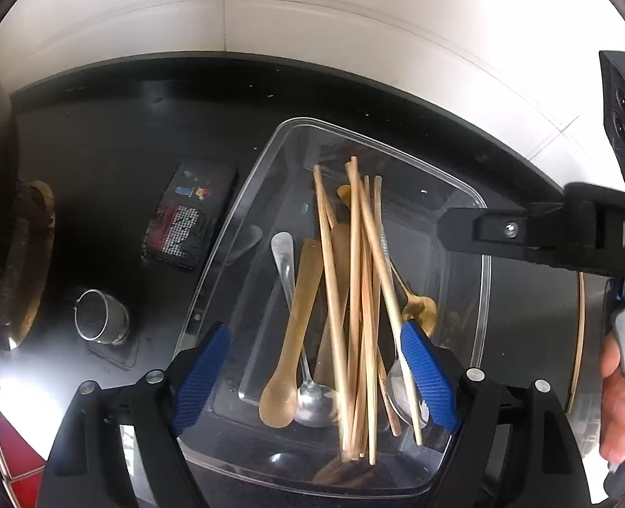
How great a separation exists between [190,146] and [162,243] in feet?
0.335

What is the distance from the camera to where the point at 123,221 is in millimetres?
180

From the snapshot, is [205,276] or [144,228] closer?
[205,276]

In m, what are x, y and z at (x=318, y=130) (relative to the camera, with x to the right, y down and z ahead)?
(0.005, -0.098, 0.193)

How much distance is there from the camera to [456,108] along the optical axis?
0.241 metres

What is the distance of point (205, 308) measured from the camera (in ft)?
0.444

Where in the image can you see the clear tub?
(483,285)

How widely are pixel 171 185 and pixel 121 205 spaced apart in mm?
54

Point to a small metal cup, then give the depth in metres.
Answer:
[100, 317], 0.123 metres

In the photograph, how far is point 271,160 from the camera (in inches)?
6.91

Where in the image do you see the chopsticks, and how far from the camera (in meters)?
(356,302), 0.175 meters

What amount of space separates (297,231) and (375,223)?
0.061 metres

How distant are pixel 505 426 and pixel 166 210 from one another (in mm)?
397

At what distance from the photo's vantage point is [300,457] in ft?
0.487

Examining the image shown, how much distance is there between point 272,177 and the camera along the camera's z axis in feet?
0.613

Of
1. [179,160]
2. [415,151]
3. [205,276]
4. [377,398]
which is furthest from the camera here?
[415,151]

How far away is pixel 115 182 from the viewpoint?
7.51 inches

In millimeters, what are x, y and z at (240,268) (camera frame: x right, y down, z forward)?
(-52, 10, 185)

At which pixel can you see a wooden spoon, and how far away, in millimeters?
(288, 344), 164 millimeters

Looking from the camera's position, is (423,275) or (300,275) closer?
(300,275)

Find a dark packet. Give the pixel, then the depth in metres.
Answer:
(188, 222), 0.185 metres

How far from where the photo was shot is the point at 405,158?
0.637ft
